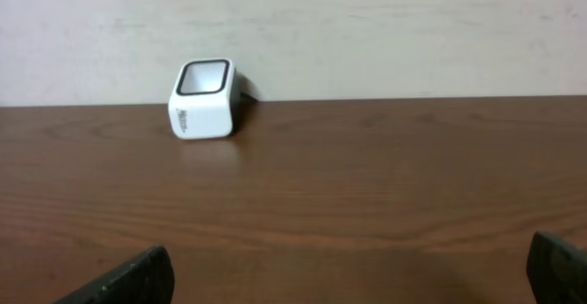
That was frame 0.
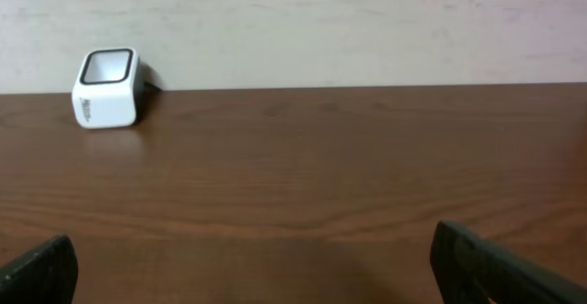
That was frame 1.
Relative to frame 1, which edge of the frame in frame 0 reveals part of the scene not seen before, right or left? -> left
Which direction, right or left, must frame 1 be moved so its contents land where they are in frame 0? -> right
